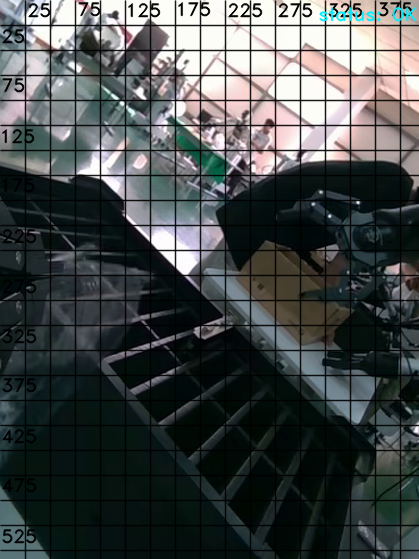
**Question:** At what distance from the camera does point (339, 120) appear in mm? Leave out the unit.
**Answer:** 6985

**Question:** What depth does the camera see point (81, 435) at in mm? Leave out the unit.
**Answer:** 378

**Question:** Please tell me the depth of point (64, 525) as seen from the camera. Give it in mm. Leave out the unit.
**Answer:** 391

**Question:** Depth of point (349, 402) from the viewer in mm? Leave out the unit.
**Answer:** 1243

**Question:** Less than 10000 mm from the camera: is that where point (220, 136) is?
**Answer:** Yes.

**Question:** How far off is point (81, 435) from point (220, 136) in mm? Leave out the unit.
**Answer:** 7194

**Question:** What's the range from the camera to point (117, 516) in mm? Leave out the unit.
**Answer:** 367

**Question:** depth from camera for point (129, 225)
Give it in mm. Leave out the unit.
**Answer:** 687

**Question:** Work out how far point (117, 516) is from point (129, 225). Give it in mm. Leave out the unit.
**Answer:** 422

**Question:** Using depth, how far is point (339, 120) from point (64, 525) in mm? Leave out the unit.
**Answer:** 7486

